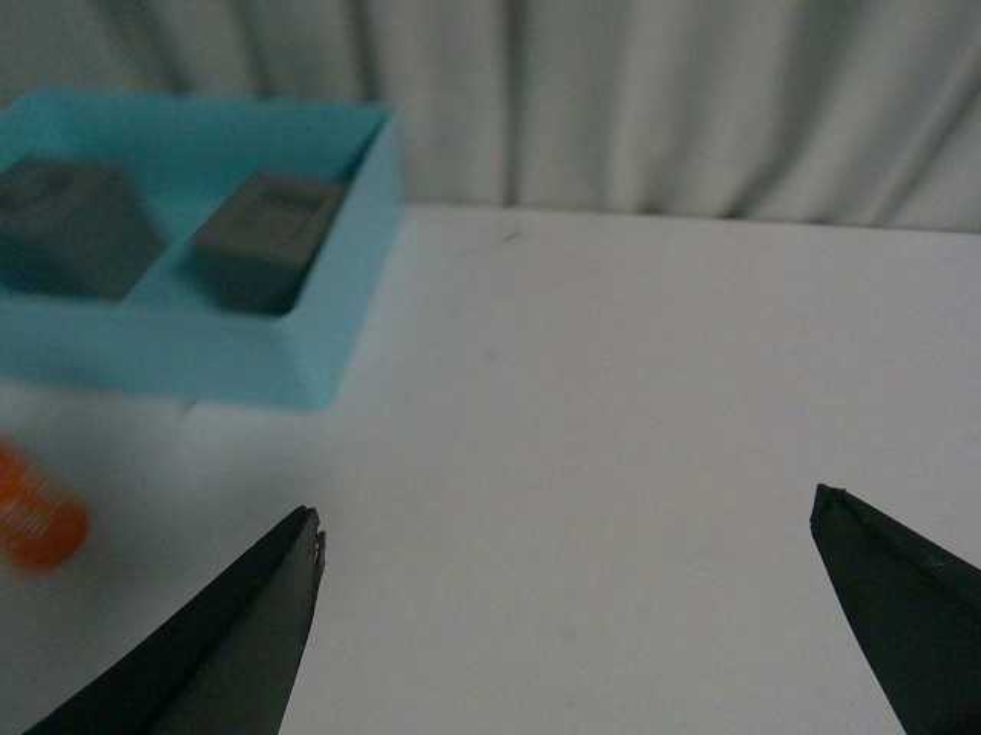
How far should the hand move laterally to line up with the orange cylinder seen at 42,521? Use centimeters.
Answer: left: 25.9
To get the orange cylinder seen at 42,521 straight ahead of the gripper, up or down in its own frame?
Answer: down
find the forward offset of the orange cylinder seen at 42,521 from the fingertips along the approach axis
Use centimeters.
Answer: 17.4
